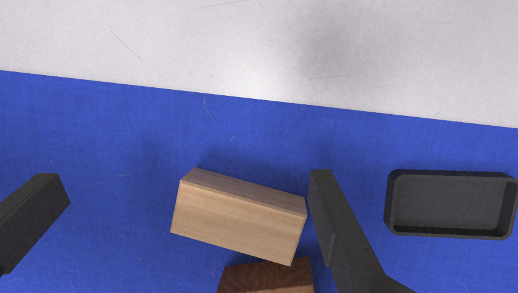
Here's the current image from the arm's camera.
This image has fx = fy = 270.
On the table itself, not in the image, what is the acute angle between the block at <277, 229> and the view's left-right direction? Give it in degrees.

14

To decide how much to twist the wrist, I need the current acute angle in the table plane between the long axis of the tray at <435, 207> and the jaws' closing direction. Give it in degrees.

1

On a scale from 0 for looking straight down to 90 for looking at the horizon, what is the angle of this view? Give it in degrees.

14

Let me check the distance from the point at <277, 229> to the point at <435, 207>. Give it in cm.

10

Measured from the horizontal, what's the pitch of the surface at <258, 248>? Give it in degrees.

0

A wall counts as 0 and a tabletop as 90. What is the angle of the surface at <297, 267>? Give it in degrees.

0

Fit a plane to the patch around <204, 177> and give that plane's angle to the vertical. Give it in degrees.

0

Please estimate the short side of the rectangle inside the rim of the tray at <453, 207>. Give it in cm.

3

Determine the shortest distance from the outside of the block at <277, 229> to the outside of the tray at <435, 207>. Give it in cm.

5

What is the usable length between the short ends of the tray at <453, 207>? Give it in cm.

6

